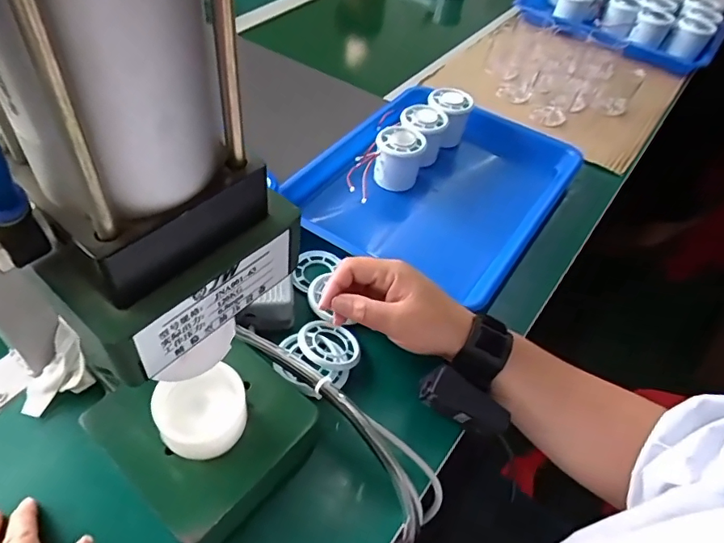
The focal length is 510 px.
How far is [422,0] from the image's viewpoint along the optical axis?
1.170 metres

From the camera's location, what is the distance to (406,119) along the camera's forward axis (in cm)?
63.1

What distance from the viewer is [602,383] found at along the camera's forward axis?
1.501 ft

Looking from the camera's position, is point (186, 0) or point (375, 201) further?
point (375, 201)

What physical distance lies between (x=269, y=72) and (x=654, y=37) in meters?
0.711

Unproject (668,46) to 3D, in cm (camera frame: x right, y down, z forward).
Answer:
(56.0, -41.4, 98.6)

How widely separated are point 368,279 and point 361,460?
0.154m

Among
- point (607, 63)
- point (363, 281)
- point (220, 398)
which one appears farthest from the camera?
point (607, 63)

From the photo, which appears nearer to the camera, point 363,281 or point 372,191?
point 363,281

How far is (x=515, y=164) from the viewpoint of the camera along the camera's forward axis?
71.9 cm

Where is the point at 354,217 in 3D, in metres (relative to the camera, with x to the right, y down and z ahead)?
(-0.011, -0.068, 0.649)

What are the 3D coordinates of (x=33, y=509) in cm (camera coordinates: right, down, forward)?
(-22.4, 16.2, 32.8)

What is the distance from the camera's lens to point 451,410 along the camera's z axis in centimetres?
39.9

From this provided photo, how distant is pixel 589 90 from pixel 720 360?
0.951 m

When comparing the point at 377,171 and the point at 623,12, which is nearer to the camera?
the point at 377,171

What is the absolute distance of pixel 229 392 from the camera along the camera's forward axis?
0.356 metres

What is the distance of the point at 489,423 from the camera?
40.6cm

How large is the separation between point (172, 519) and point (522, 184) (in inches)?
23.38

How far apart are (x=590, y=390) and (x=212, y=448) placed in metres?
0.317

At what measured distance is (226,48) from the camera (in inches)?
6.18

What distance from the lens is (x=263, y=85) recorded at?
2.717 feet

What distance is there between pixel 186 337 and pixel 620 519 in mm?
330

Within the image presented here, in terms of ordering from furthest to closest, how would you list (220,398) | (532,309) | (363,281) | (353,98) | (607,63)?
(532,309) → (607,63) → (353,98) → (363,281) → (220,398)
